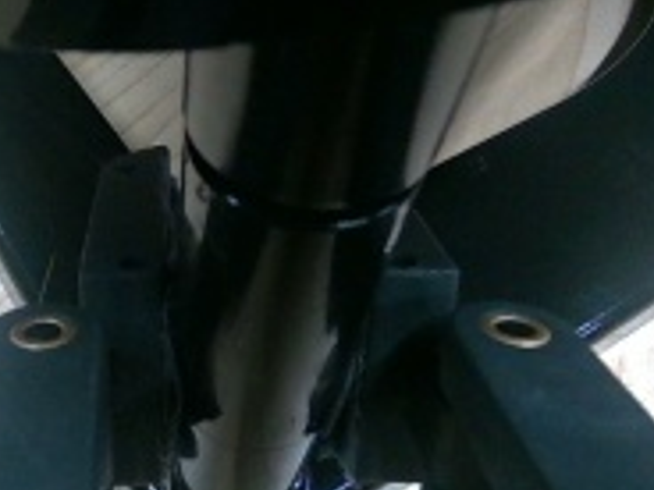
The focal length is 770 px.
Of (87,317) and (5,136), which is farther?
(5,136)

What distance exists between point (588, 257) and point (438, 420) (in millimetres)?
57

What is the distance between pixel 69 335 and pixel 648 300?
100 millimetres

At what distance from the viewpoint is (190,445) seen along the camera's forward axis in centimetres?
8.8

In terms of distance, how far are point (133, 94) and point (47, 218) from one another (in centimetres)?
4.5

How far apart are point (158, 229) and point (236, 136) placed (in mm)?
27

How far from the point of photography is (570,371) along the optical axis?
77 millimetres

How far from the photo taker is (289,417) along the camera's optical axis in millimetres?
84

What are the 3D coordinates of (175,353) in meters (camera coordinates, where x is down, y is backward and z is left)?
(0.012, -0.084, 0.017)

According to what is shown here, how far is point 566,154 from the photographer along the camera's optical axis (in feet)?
0.48

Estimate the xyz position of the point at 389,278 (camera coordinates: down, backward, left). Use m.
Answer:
(0.003, -0.083, -0.006)

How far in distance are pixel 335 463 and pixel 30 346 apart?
4.4cm

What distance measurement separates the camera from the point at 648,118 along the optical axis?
0.524ft

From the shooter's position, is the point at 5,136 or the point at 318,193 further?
the point at 5,136

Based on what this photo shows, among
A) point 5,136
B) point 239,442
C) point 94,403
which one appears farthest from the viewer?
point 5,136

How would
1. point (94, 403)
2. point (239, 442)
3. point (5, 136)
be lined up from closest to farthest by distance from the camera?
1. point (94, 403)
2. point (239, 442)
3. point (5, 136)

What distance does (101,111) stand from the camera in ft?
0.48

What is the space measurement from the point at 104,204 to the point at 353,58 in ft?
0.15

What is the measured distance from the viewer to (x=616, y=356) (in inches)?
5.20

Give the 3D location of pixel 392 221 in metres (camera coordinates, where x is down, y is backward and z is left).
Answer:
(-0.002, -0.073, -0.006)

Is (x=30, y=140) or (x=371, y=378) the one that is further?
(x=30, y=140)

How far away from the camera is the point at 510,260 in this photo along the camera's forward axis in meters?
0.13

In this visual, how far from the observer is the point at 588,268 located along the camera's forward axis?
0.426 feet
